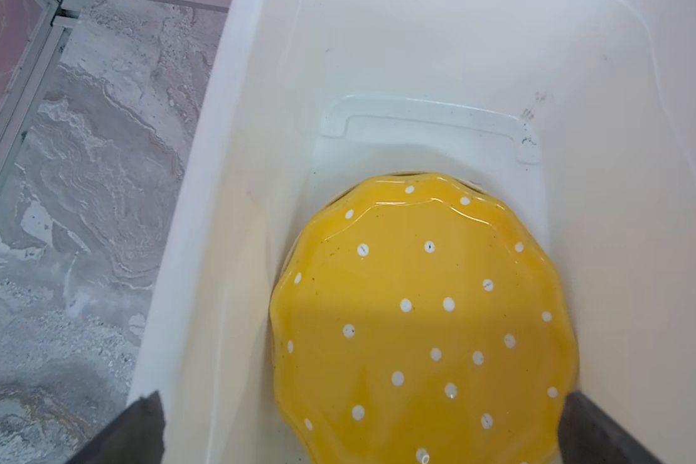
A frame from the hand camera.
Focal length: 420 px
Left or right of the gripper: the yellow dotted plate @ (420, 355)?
Right.
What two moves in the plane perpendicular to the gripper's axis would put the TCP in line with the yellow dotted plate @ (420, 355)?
3.3cm right, 9.6cm down.
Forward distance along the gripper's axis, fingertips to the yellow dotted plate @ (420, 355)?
Roughly 10.2cm.
